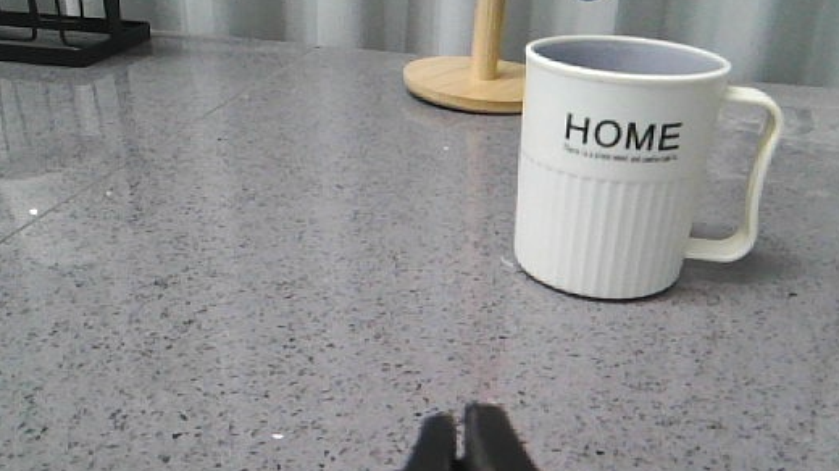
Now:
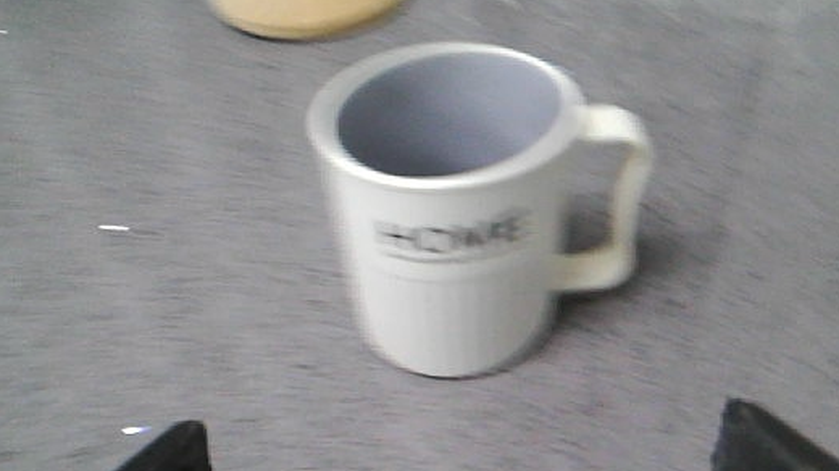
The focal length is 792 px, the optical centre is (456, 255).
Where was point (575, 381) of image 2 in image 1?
[698, 319]
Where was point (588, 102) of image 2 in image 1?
[715, 178]
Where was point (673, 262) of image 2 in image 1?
[787, 271]
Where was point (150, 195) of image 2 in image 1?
[342, 169]
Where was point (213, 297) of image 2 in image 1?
[388, 226]
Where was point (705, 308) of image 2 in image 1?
[819, 300]
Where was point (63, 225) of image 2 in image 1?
[271, 172]
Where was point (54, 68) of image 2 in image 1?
[271, 97]
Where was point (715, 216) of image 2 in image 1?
[829, 253]
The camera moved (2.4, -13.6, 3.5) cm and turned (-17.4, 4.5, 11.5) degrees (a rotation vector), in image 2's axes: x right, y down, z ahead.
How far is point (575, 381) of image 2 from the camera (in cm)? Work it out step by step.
Same point in image 1: (698, 319)
Lens distortion: small
With the camera's turn undone = (698, 319) rotated by (17.4, -4.5, -11.5) degrees = (621, 34)
Shift in y = 34 - 381 = -347 px
Pixels from centre = 34 - 255 = -221 px
Depth = (focal length · move down - pixels from centre · move ahead) / shift = (792 · (-13.6) - (-221) · 3.5) / (-347) = (-10771.2 - (-773.5)) / (-347) = -9997.7 / (-347) = 28.8 cm
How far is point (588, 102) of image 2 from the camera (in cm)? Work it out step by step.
Same point in image 1: (715, 178)
Lens distortion: small
With the camera's turn undone = (715, 178) rotated by (17.4, -4.5, -11.5) degrees = (621, -123)
Shift in y = -123 - 102 = -225 px
Pixels from centre = -123 - 255 = -378 px
Depth = (focal length · move down - pixels from centre · move ahead) / shift = (792 · (-13.6) - (-378) · 3.5) / (-225) = (-10771.2 - (-1323)) / (-225) = -9448.2 / (-225) = 42.0 cm
